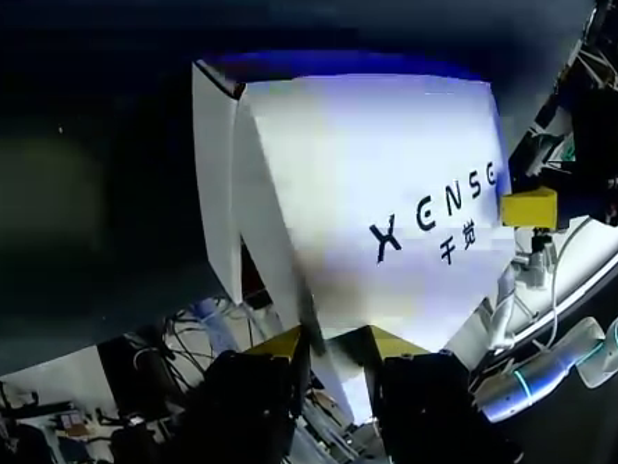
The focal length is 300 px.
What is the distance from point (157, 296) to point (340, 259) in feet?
0.56

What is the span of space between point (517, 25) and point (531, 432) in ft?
14.97

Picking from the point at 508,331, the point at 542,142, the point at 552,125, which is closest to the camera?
the point at 542,142

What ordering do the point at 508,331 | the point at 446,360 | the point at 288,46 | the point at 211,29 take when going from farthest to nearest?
1. the point at 508,331
2. the point at 288,46
3. the point at 211,29
4. the point at 446,360

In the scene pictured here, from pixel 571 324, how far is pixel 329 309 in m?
5.45

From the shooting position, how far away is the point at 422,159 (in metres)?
0.12

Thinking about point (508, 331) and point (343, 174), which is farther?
point (508, 331)

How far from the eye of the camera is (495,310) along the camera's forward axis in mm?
1233

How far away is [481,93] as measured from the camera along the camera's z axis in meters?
0.15

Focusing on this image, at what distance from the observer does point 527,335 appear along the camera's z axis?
157.68 inches

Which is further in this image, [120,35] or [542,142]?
[542,142]

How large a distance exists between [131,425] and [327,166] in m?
1.62

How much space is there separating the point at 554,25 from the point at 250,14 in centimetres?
45.0

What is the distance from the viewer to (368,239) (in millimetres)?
104

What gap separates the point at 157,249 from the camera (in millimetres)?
170

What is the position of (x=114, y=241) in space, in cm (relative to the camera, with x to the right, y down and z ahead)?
(-11.3, 0.6, 14.3)

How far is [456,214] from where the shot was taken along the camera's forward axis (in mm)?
140

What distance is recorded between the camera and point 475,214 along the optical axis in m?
0.16

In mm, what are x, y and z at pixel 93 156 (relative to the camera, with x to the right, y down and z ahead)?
(-98, -32, 103)

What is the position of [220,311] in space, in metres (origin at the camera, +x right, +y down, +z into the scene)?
(-0.355, 0.315, 1.098)

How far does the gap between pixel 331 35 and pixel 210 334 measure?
110.1cm

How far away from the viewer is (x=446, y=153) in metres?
0.13

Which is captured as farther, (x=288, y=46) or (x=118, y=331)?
(x=118, y=331)
